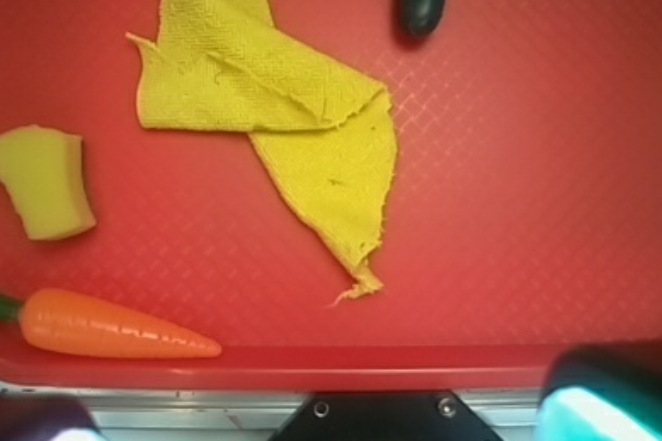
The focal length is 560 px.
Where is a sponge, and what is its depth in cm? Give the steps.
Position in the image: (38, 181)
Endpoints: (27, 127), (44, 238)
Span in the image = √((44 − 27)² + (238 − 127)²) = 112 px
True span ≈ 5.9 cm
Distance = focal length × true span / span in the image = 560 × 5.9 / 112 = 29.5 cm
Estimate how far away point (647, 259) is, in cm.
30.8
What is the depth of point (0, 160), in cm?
29.0
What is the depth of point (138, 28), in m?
0.31
